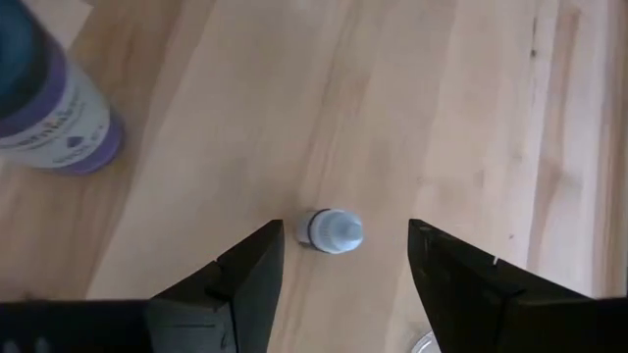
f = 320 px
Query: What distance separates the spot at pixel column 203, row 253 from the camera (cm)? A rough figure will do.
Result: About 14cm.
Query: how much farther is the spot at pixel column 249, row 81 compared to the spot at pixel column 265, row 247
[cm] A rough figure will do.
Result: About 7cm.
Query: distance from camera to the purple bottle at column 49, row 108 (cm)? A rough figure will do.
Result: About 8cm.
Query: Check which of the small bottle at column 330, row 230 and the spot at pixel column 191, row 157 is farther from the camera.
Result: The spot at pixel column 191, row 157.
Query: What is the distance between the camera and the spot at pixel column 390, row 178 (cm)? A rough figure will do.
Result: About 18cm.
